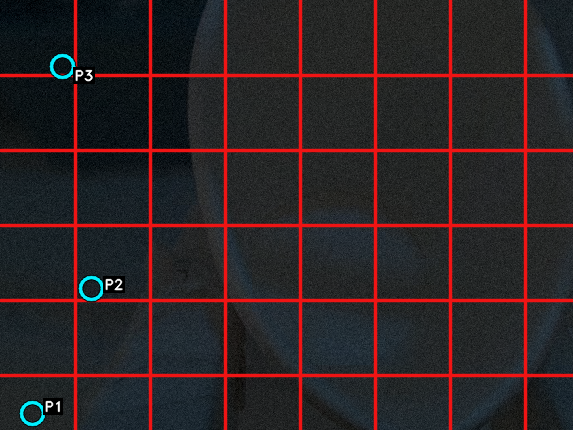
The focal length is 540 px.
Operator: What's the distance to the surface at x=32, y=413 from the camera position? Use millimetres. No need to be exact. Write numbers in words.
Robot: One hundred eighty-two millimetres
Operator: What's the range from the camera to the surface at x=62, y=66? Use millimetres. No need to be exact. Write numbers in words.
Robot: One hundred ninety-five millimetres
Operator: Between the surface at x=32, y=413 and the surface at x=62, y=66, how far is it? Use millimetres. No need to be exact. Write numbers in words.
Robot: One hundred twenty millimetres
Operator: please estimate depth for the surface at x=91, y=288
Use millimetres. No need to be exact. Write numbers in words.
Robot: Two hundred seven millimetres
